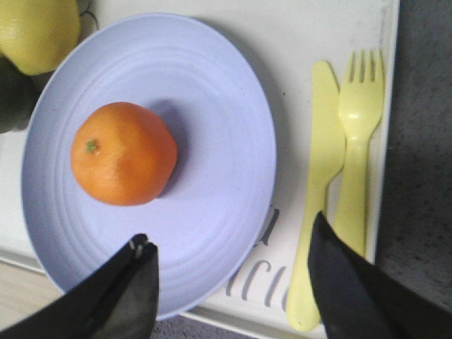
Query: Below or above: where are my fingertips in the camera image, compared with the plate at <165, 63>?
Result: below
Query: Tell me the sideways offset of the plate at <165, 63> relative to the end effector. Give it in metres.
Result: left: 0.053
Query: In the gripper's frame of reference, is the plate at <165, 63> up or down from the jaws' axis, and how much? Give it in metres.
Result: up: 0.046
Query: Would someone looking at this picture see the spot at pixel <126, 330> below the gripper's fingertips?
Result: yes
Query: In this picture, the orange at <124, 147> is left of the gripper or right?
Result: left
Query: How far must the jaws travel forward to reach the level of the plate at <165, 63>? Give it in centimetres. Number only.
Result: 20.0
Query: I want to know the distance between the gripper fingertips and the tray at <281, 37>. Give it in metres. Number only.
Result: 0.186
